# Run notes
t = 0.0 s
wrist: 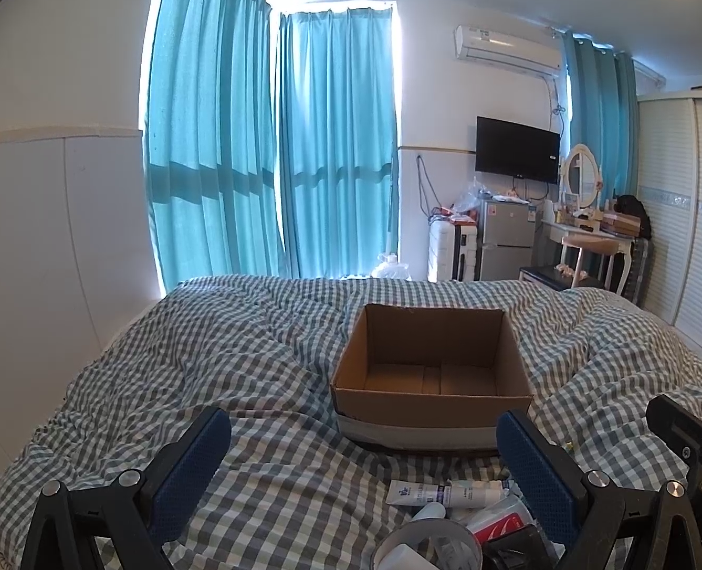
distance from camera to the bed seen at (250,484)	8.8 inches.
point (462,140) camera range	85.9 inches.
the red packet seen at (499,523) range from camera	7.7 inches.
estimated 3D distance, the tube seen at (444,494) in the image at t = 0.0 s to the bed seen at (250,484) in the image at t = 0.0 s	7.3 inches.
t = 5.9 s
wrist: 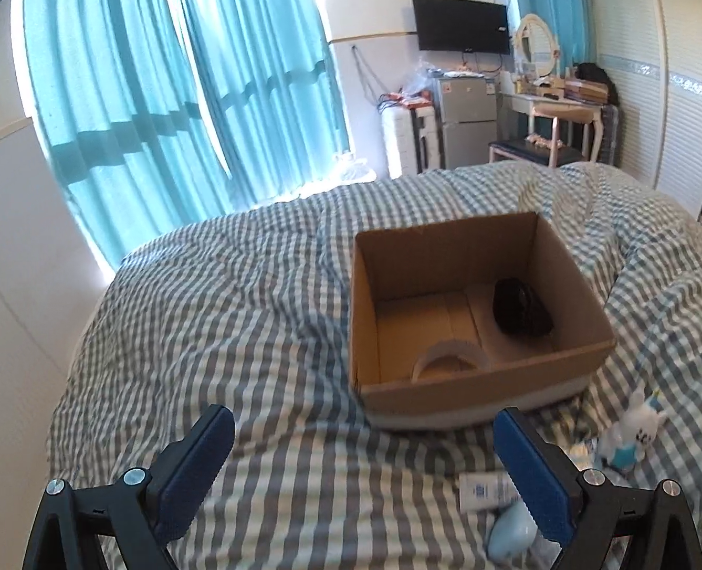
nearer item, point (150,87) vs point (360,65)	Point (150,87).
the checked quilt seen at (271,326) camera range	14.6 inches.
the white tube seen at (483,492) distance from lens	7.9 inches.
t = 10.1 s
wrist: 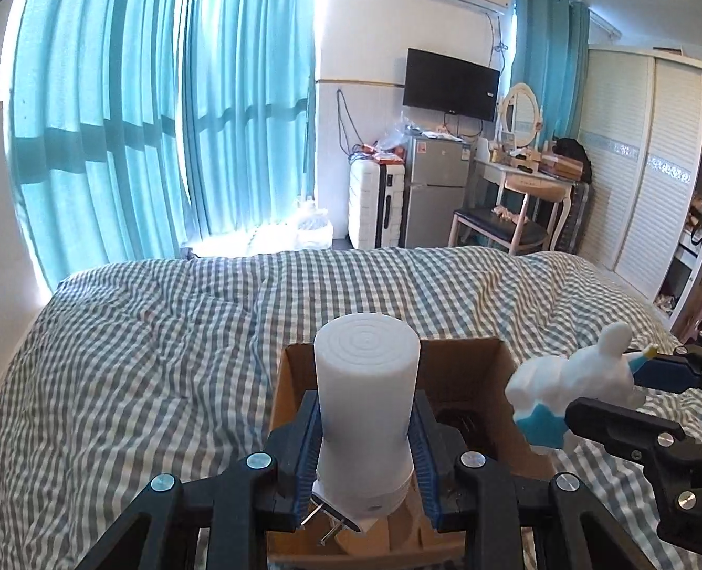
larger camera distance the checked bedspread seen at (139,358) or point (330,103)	Point (330,103).
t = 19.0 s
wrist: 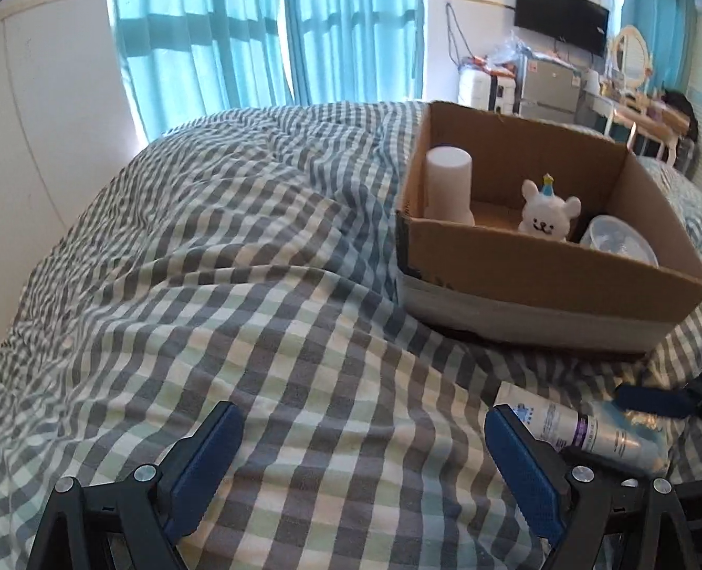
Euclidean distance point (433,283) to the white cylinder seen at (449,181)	3.2 inches.
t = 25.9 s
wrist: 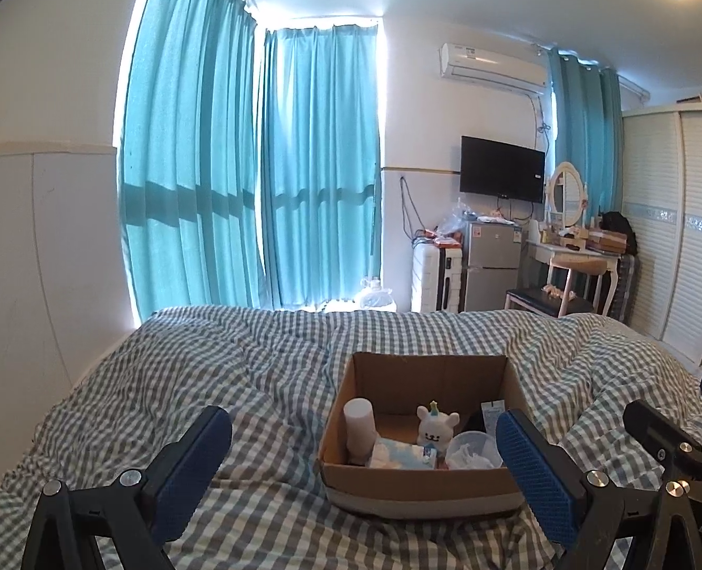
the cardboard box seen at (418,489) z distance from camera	9.8 inches.
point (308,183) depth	93.7 inches.
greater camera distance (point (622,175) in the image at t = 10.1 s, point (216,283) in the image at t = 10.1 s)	Point (622,175) in the image at t = 10.1 s.
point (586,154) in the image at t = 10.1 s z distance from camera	83.4 inches.
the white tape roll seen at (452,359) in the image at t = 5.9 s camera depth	12.9 inches.
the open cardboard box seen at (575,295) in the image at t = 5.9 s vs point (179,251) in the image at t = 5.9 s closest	The open cardboard box seen at (575,295) in the image at t = 5.9 s.
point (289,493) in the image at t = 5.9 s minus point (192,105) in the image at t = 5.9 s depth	-58.5 inches.
